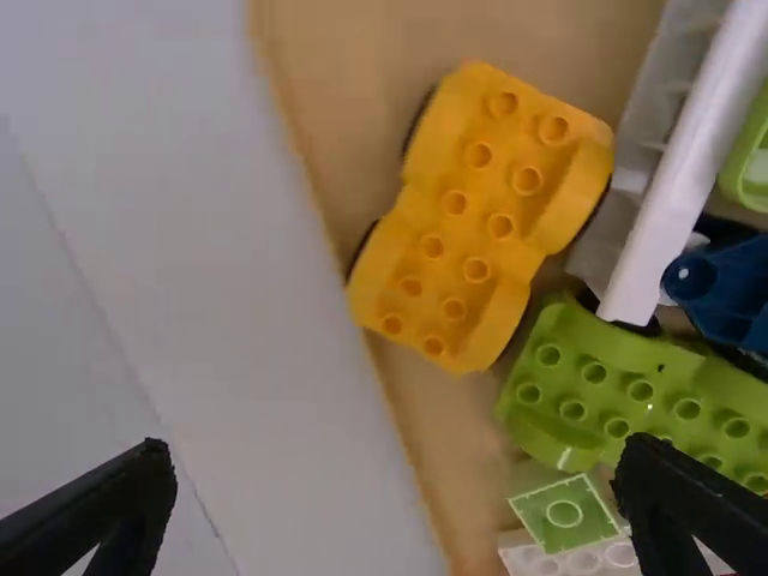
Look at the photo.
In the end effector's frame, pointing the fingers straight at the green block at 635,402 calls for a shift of 3.1 inches right and 1.1 inches down.
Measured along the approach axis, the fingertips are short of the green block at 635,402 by 2.1 inches.
